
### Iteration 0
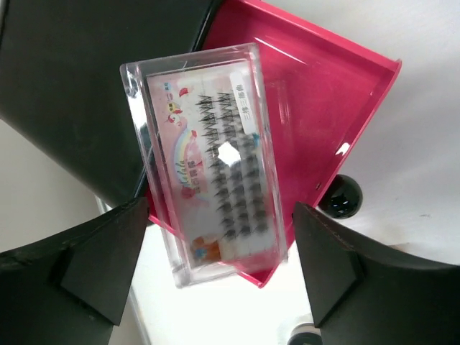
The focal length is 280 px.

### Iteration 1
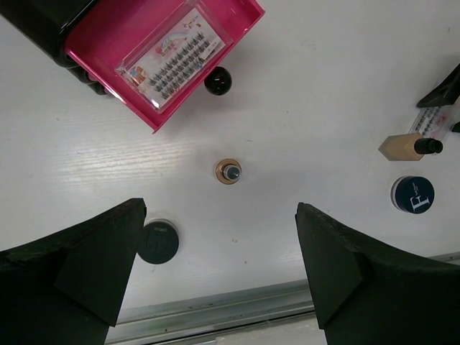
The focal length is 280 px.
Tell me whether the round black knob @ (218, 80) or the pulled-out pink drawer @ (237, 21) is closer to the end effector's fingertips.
round black knob
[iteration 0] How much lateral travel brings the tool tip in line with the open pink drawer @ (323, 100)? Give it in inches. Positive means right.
2.8

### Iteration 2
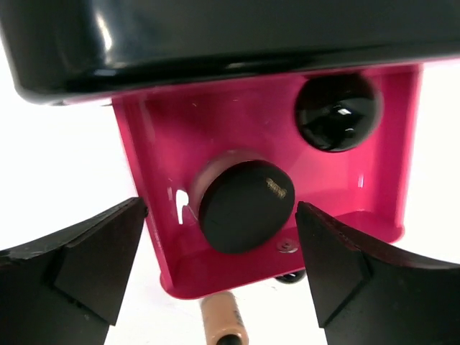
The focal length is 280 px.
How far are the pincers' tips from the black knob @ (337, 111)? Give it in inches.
3.1
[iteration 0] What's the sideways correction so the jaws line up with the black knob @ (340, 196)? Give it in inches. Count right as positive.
3.1
